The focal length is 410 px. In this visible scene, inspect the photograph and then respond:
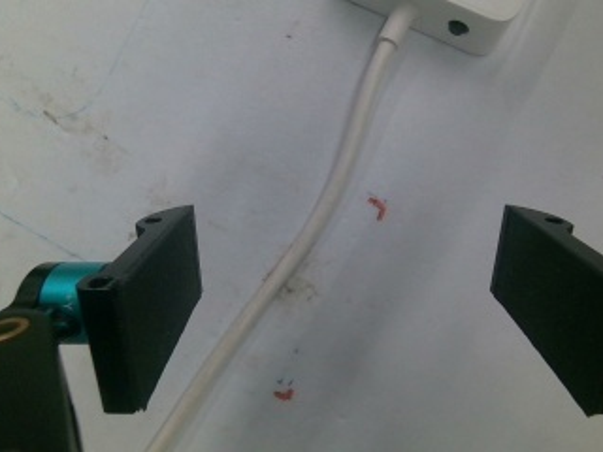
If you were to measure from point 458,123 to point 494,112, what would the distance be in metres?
0.02

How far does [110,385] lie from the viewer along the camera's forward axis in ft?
0.25

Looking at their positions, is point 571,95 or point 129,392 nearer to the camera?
point 129,392

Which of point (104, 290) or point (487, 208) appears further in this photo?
point (487, 208)

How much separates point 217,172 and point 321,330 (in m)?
0.09

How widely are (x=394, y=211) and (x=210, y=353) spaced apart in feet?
0.36

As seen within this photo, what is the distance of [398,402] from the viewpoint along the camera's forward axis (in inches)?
7.19

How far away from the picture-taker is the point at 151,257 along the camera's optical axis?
0.278 ft

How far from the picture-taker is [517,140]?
7.13 inches

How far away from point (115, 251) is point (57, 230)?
34 mm

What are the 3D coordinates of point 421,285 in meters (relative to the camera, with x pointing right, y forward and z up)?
(0.054, 0.184, -0.027)

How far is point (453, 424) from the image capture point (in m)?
0.18

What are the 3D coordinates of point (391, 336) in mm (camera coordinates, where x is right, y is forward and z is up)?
(41, 185, -50)

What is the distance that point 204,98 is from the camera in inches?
7.99

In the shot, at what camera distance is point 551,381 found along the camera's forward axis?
6.87 inches

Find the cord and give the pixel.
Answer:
(326, 206)

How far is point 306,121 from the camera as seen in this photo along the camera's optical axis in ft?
0.64

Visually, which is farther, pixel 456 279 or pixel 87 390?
pixel 87 390
